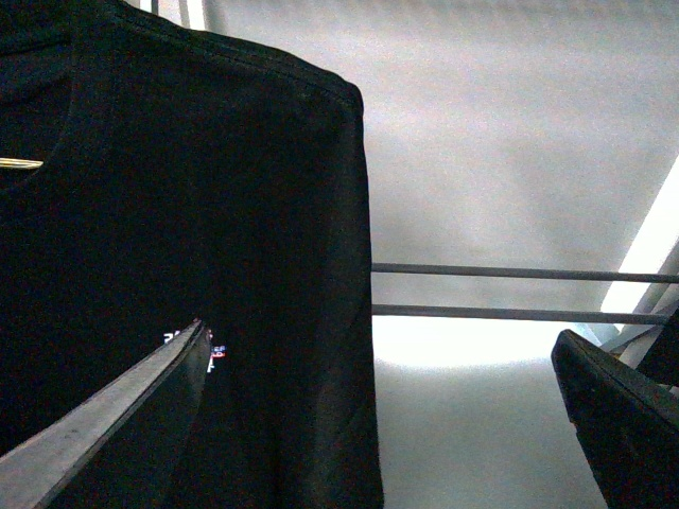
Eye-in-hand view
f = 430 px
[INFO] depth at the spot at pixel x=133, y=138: 18 centimeters
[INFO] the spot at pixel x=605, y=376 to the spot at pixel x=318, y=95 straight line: 17 centimeters
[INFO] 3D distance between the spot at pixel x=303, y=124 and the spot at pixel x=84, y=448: 17 centimeters
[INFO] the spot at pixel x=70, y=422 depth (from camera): 7 centimeters
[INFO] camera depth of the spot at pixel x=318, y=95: 20 centimeters
